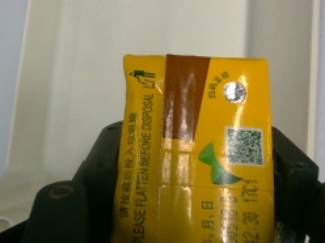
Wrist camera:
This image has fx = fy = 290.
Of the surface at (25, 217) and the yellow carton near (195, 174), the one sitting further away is the surface at (25, 217).
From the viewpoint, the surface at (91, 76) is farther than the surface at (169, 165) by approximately 185 millimeters.
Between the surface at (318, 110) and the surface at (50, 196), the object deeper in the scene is the surface at (318, 110).
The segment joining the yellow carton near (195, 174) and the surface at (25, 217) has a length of 144 millimeters.
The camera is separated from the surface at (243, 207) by 69 millimeters.
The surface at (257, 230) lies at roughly 68 millimeters from the camera.
